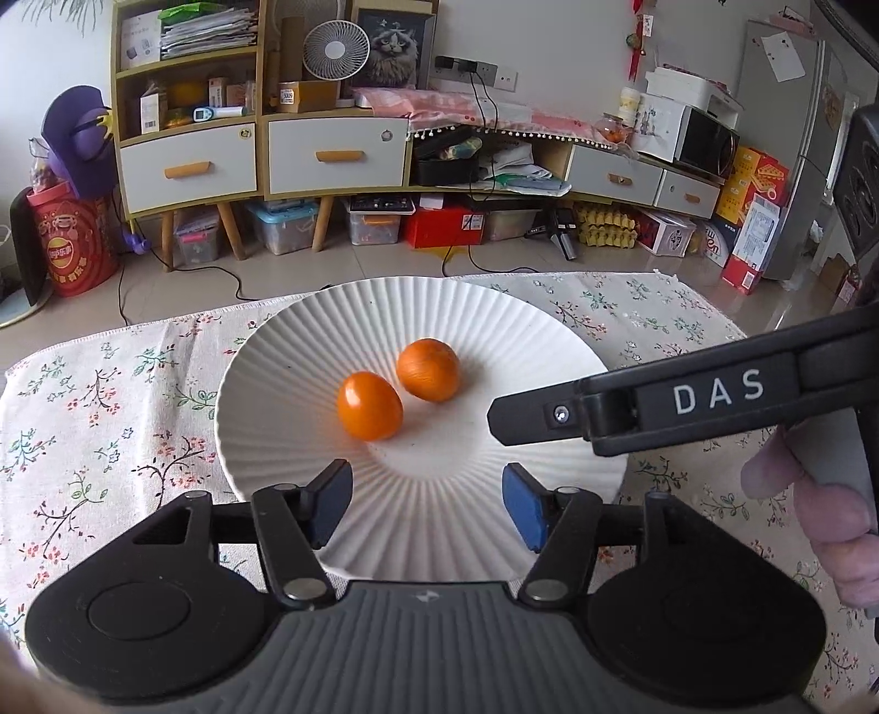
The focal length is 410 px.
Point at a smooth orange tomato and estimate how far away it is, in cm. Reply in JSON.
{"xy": [367, 402], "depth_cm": 19.9}
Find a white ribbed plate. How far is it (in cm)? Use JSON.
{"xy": [426, 514], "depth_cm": 17.4}
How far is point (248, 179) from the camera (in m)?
0.878
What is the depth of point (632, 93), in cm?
119.9
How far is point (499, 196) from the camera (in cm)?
115.7
